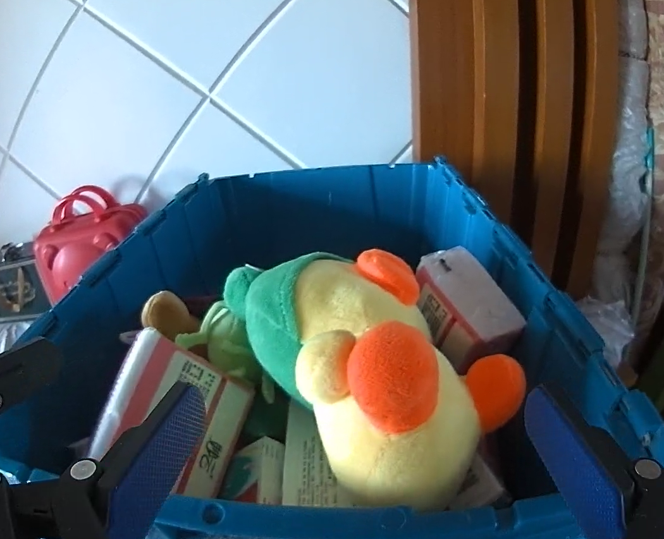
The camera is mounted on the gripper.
Estimate how far from the lens the duck at (374, 378) is. Answer in centimeters. Round it. Number only.
14

Estimate how far from the lens point (111, 254) is. Answer in centimeters. Round it. Number only.
35

Estimate how far from the lens point (163, 201) is. Answer in centimeters. Round it. Number only.
83

Estimate how far from the lens point (396, 18) is. Answer in centimeters. Round it. Number only.
69

Estimate how far from the lens point (350, 416) is. Answer in centimeters. Round it. Number only.
15

Estimate how far from the lens point (577, 467) is. Answer in centimeters. Round it. Number only.
7

Has point (381, 536) got more than 30 cm of space between it and the camera? Write 1 for yes and 0 for no.
0

